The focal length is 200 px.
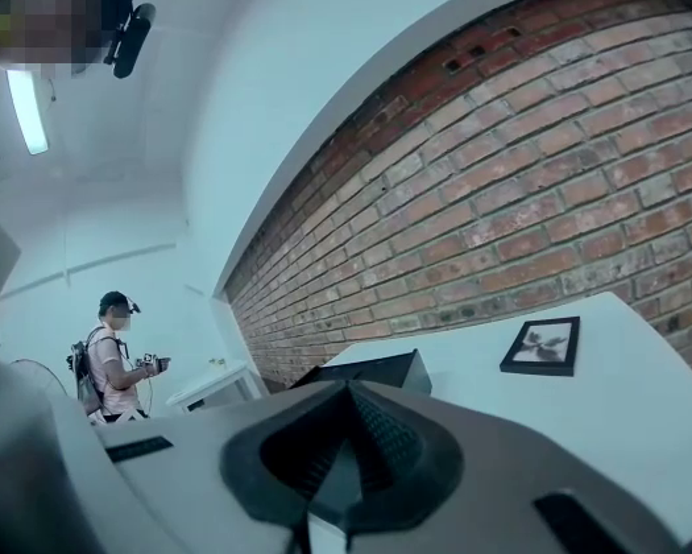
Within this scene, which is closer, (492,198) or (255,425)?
(255,425)

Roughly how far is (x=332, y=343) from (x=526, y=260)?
768mm

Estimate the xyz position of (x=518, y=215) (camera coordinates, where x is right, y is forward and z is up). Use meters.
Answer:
(0.366, 0.335, 0.136)

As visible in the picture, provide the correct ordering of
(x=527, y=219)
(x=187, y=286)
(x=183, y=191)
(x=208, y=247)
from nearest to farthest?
(x=527, y=219) < (x=208, y=247) < (x=187, y=286) < (x=183, y=191)

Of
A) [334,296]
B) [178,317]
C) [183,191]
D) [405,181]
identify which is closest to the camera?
[405,181]

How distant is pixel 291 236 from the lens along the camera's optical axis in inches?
34.65

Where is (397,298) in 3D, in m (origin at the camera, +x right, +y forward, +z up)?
(0.156, 0.590, -0.066)

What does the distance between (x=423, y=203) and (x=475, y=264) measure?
7.79 inches

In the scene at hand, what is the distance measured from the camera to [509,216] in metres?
0.349

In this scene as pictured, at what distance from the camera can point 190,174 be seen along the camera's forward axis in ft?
5.170

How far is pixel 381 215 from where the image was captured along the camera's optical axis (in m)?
0.564

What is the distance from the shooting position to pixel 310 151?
1.968 feet

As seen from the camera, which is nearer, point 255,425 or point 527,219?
point 255,425

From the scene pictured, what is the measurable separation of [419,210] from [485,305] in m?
0.291

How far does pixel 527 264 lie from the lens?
0.341 metres

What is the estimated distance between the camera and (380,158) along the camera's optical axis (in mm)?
521

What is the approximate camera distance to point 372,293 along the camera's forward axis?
64.9 centimetres

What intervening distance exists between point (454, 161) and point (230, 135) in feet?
3.464

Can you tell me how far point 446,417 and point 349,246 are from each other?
0.628m

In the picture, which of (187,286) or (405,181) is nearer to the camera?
(405,181)

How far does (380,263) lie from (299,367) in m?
0.904

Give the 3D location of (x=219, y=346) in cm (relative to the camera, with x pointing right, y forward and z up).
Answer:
(-128.2, 175.7, -68.5)

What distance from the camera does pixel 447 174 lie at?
0.418 metres
